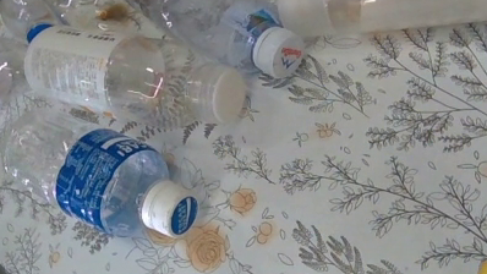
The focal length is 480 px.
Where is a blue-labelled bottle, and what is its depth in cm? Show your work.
Position in the image: (103, 176)
Edges: (78, 218), (120, 134)
Size in the image = √((120 - 78)² + (218 - 134)²) = 94 px
True size ≈ 5.9 cm
Distance = focal length · true size / size in the image = 480 · 5.9 / 94 = 30.1 cm
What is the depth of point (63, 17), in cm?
43.9
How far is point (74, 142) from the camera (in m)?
0.319
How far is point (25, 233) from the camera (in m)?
0.387
